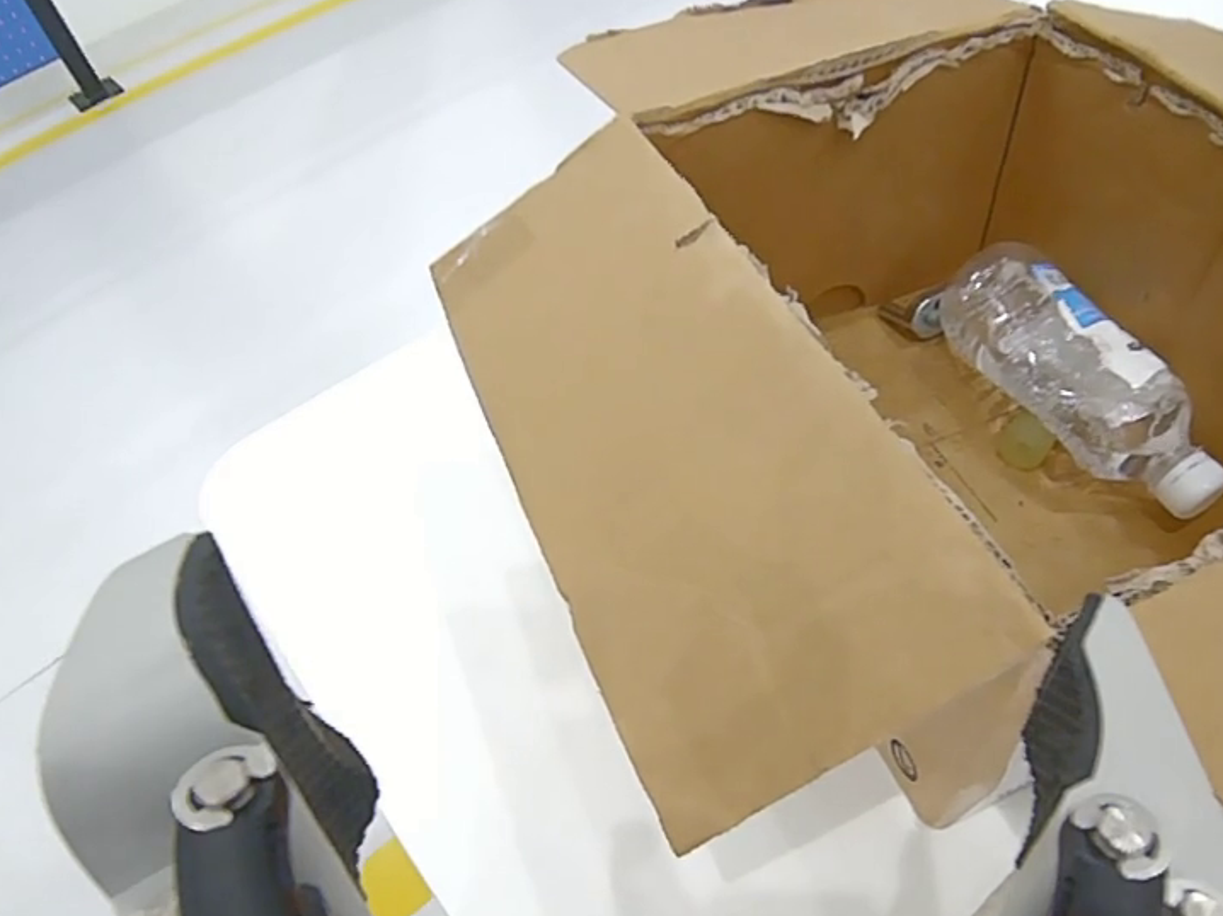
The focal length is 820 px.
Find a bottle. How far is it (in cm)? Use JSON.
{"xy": [1085, 387], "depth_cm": 40.6}
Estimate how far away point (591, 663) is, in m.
0.250
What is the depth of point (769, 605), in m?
0.237
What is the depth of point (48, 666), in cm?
116.9
